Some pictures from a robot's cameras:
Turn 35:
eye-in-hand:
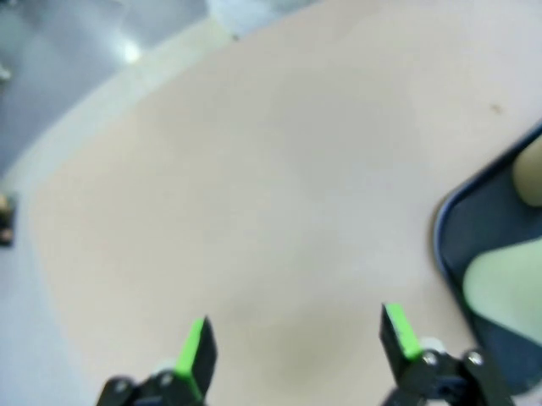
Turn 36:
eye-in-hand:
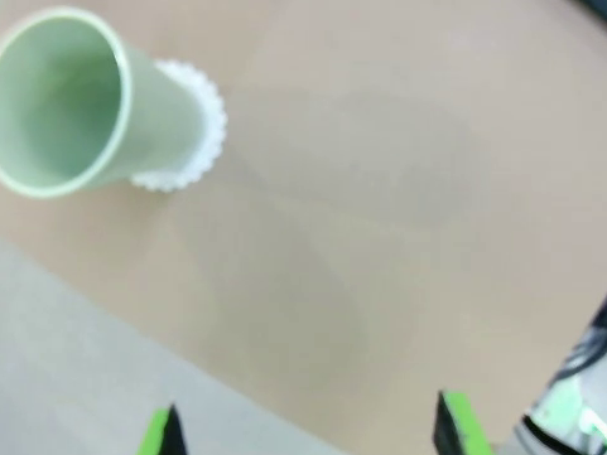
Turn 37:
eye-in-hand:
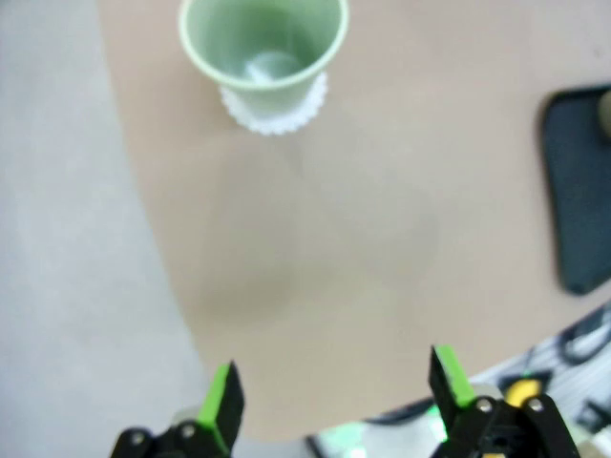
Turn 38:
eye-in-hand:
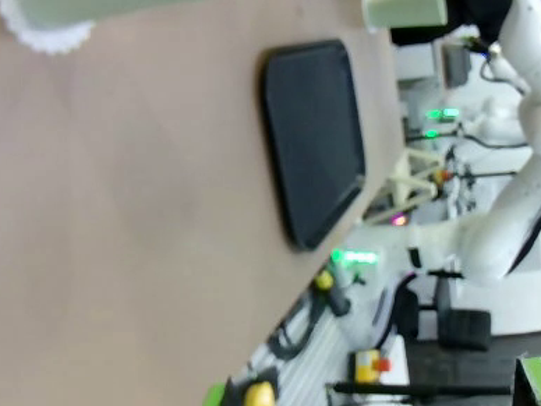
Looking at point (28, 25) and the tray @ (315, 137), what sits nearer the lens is point (28, 25).
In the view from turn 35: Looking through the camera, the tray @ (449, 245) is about 28.7 cm away.
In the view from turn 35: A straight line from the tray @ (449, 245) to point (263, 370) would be 23.1 cm long.
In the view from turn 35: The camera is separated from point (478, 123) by 30.8 cm.
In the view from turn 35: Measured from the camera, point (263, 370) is 27.3 cm away.
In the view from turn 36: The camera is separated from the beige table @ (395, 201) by 31.4 cm.
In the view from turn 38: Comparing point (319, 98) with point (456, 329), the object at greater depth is point (456, 329).
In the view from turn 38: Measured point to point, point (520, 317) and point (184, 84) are 415.0 cm apart.
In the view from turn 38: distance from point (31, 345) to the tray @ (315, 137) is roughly 48.9 cm
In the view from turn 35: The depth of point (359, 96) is 31.4 cm.
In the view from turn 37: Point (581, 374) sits 54.4 cm from the camera.
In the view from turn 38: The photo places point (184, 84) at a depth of 45.7 cm.
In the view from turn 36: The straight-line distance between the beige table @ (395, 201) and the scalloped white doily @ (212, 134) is 13.3 cm.
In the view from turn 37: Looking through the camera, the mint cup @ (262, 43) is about 24.5 cm away.
